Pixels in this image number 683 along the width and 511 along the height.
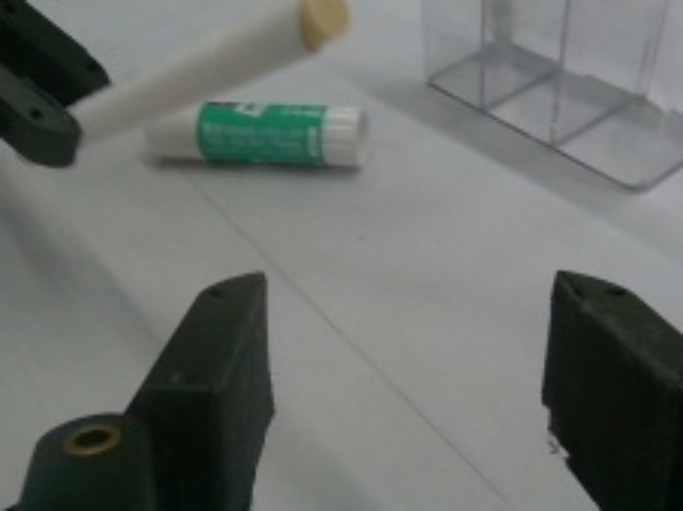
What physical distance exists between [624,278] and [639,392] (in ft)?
0.512

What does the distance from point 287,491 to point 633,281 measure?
0.435 feet

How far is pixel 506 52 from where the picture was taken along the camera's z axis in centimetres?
26.9

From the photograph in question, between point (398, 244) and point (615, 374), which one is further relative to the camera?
point (398, 244)

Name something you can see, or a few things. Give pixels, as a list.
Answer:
- clear divided box (603, 34)

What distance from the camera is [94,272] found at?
0.835 ft

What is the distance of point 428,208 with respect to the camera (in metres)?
0.258

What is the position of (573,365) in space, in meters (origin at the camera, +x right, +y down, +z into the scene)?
(0.033, 0.016, 0.092)

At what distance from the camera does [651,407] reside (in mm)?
73

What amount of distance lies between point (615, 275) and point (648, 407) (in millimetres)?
159

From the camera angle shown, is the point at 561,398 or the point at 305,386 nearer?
the point at 561,398

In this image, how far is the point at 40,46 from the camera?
0.193 metres

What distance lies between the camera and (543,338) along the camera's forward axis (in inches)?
8.07

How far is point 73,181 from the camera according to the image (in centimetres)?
30.2

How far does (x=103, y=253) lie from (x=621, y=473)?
22.5cm

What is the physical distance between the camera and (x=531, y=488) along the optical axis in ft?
0.555

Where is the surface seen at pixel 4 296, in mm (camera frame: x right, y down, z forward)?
(-129, 16, 251)

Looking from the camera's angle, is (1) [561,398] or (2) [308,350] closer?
(1) [561,398]
